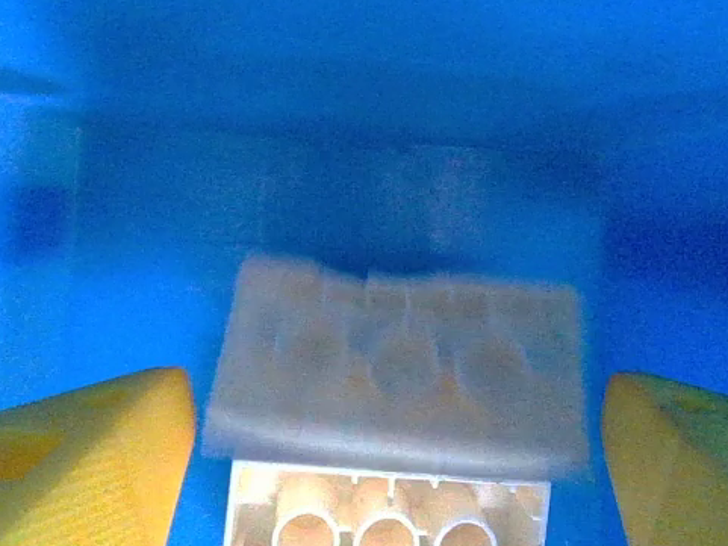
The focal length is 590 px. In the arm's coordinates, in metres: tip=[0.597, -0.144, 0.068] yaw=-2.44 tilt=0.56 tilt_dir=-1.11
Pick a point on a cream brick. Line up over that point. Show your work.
Cream brick: pixel (397, 377)
Going straight down, the gripper lands at: (377, 365)
Gap right in the picture ≈ 0.004 m
Gap up in the picture ≈ -0.002 m
Picture right, in the arm's axes = (cos(yaw), sin(yaw)) = (cos(-2.44), sin(-2.44)) = (-0.764, -0.645)
Picture up, in the arm's axes = (-sin(yaw), cos(yaw)) = (0.645, -0.764)
Move = gap right * picture right + gap up * picture up = 0.004 * (-0.764, -0.645) + (-0.002) * (0.645, -0.764) = (-0.004, -0.001) m
Target = tip + move = (0.597, -0.144) + (-0.004, -0.001) = (0.593, -0.145) m
Length of the move = sqrt((-0.004)^2 + (-0.001)^2) = 0.004 m
Lined up to begin with (within 0.02 m)? 0.004 < 0.02, so yes
